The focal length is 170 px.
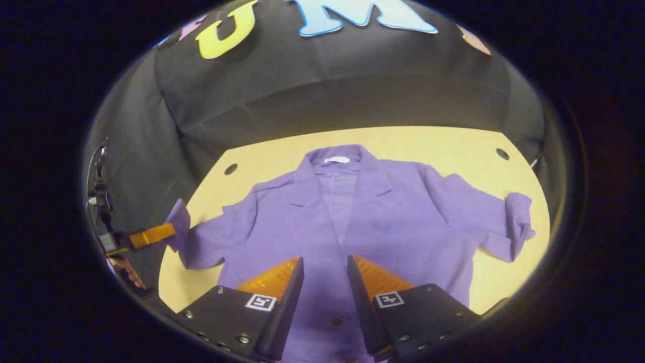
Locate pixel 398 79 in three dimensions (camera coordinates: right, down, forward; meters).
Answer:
(0.202, -0.322, 0.308)

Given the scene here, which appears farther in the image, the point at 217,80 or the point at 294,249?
the point at 217,80

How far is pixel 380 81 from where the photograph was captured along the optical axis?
1.078 feet

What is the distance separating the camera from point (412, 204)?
0.809 ft

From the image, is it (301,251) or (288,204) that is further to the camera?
(288,204)

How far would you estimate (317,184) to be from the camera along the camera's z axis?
0.329 meters

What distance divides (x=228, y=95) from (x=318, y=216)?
22.68 inches

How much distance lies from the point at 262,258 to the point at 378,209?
223 mm

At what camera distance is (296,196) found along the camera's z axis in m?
0.327

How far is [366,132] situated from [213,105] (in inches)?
23.71

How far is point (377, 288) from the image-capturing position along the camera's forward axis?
0.259ft

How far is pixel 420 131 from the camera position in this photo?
0.397 meters

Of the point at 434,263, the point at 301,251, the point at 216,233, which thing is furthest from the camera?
the point at 216,233

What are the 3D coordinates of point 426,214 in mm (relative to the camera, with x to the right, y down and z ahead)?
(171, 54, 227)

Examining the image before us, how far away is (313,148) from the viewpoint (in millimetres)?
453

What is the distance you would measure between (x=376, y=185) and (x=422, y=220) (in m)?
0.112

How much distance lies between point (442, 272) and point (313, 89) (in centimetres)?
54.2

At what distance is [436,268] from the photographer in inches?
6.07

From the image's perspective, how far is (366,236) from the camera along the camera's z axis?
0.235 meters

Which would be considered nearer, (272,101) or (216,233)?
(216,233)

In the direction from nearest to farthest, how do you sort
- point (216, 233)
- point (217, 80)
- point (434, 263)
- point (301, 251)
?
point (434, 263) < point (301, 251) < point (216, 233) < point (217, 80)

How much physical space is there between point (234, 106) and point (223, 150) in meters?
0.295

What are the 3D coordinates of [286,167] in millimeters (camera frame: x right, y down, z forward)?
(-98, -54, 422)
